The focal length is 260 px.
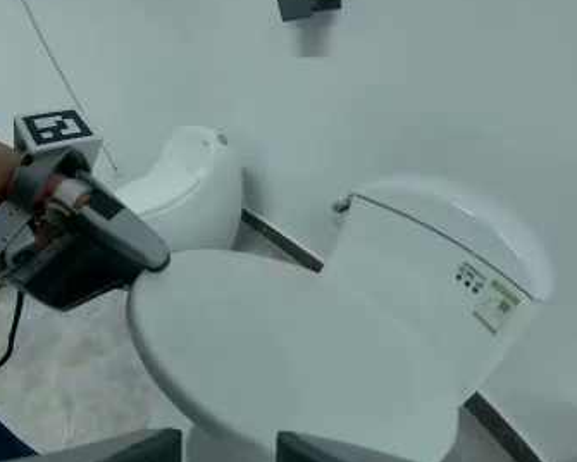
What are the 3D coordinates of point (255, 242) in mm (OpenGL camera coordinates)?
(-182, -60, -1475)

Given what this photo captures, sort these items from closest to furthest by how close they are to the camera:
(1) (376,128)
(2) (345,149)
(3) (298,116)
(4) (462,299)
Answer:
1. (4) (462,299)
2. (1) (376,128)
3. (2) (345,149)
4. (3) (298,116)

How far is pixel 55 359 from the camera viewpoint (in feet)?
2.398

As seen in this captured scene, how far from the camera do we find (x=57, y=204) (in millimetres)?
160

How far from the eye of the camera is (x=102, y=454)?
0.051 m

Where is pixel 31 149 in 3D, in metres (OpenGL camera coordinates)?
(-0.184, 0.076, -0.142)

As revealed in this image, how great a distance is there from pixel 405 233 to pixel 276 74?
86.9 cm

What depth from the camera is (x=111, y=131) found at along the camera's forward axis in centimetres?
137.1

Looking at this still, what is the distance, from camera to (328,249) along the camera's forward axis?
3.746ft

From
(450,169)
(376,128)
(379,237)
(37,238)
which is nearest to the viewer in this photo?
(37,238)

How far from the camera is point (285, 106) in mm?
1060

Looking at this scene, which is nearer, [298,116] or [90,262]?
[90,262]

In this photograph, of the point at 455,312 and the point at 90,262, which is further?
the point at 455,312

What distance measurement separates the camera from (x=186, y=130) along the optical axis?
1154 millimetres

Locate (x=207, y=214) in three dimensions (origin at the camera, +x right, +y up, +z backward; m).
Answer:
(-0.341, 0.079, -1.097)

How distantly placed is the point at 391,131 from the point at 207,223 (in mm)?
773

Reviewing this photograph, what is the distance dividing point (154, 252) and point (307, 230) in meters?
1.039

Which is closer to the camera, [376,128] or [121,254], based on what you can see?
[121,254]

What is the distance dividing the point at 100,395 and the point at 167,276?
0.894 m

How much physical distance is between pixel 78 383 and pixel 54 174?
39.06 inches

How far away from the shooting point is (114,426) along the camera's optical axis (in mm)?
558

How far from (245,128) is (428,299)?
1.166 meters

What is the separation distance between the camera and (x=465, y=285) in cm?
39.7
